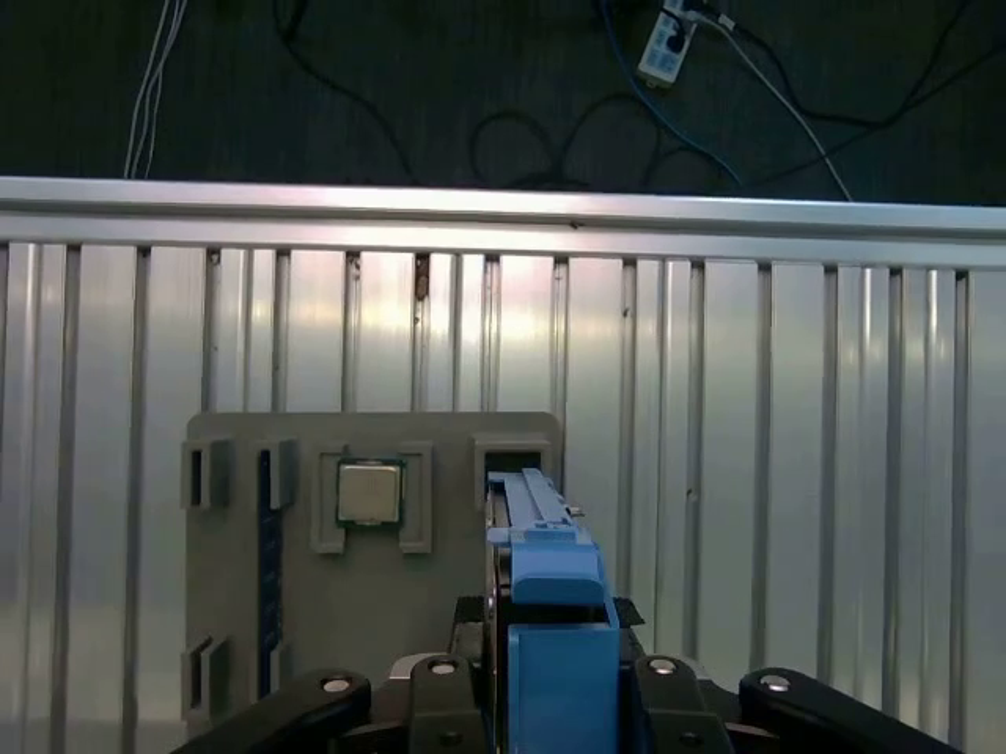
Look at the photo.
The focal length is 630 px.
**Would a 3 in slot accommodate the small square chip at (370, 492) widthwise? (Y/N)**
Y.

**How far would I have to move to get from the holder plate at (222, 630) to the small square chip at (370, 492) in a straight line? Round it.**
5 in.

